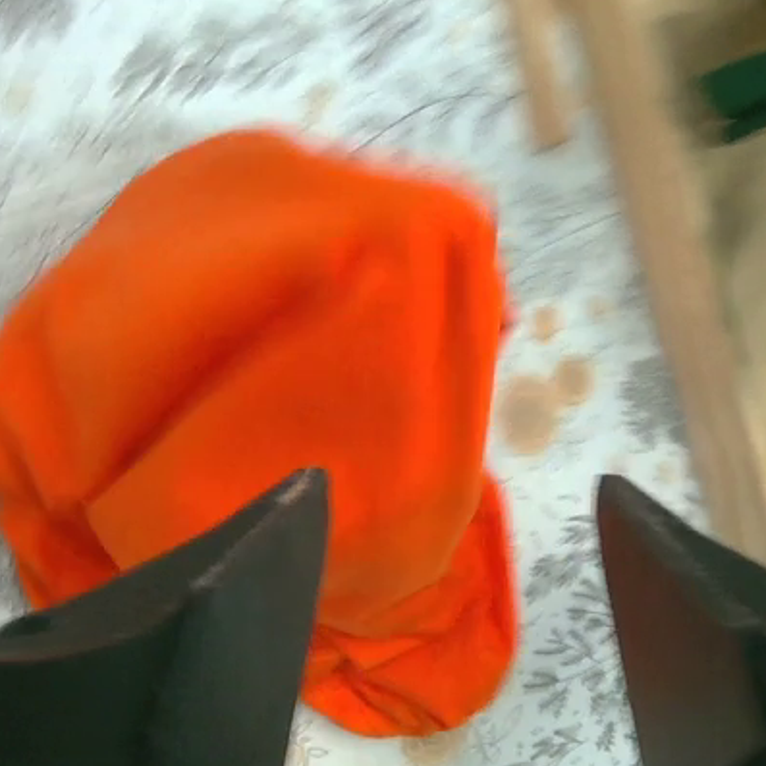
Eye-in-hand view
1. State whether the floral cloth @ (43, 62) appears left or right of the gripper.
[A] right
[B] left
B
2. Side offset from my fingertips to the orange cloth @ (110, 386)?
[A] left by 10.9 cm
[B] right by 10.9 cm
A
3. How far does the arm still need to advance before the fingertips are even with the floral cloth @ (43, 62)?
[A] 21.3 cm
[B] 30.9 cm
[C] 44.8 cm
A
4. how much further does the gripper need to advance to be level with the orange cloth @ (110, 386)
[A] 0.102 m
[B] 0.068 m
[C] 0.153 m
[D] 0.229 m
B
